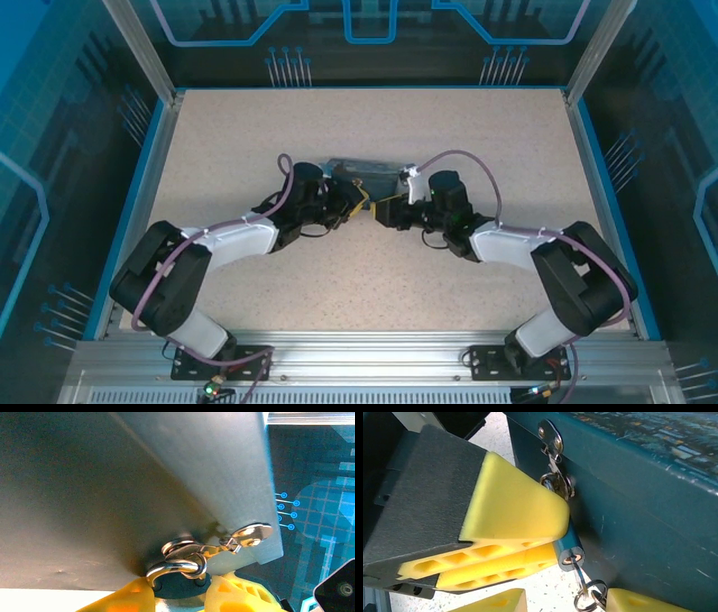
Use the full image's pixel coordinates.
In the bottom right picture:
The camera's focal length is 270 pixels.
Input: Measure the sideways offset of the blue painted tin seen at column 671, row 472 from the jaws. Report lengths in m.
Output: Right by 0.023 m
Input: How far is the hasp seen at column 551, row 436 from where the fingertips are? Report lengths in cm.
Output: 6.1 cm
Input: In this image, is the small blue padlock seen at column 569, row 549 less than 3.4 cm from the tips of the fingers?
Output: Yes
